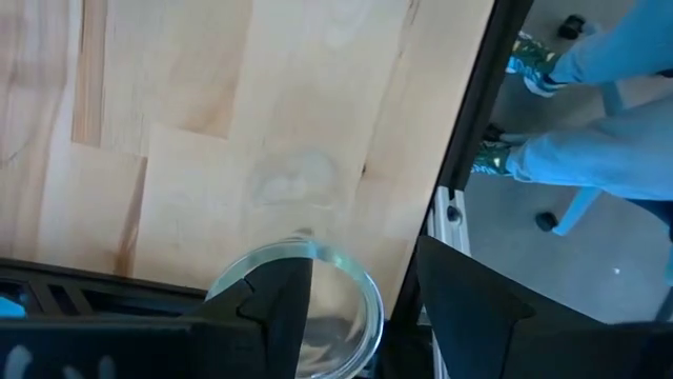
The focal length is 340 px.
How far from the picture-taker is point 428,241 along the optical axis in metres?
0.101

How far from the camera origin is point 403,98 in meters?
0.217

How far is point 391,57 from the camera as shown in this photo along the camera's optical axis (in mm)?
210

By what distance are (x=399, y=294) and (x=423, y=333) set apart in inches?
1.27

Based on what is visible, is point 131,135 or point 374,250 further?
point 374,250

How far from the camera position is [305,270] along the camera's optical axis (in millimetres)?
87

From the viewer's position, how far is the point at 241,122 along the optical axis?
0.689 feet

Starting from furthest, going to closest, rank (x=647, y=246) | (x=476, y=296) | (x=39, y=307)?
(x=647, y=246), (x=39, y=307), (x=476, y=296)

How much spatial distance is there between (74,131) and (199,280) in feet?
0.393

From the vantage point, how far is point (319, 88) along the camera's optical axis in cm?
21.0

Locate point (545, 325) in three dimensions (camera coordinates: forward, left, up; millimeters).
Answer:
(56, -34, -22)

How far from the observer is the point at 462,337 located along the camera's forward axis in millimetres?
77

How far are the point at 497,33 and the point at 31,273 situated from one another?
32.9 cm

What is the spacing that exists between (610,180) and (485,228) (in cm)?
48.4

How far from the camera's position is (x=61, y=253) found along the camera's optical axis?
8.59 inches

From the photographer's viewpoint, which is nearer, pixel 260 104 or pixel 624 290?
pixel 260 104

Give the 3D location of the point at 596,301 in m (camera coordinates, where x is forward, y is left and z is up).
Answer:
(1.241, -0.952, -0.402)

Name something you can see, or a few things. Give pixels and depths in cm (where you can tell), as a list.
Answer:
- clear vase [342, 305]
- black frame rail [472, 137]: 22.9 cm
